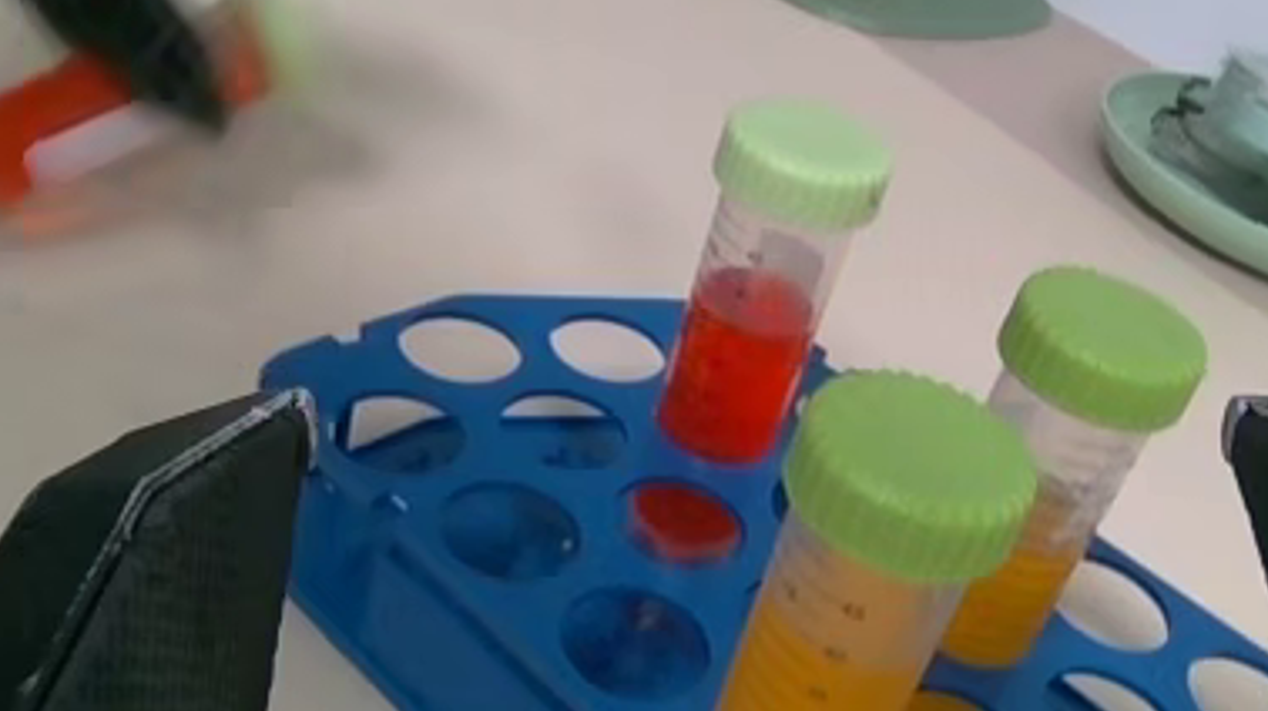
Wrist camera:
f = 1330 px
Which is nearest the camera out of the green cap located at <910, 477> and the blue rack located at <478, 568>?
The green cap.

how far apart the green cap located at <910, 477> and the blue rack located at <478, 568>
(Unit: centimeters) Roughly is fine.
11 cm.

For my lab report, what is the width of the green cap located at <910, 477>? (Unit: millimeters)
32 mm.

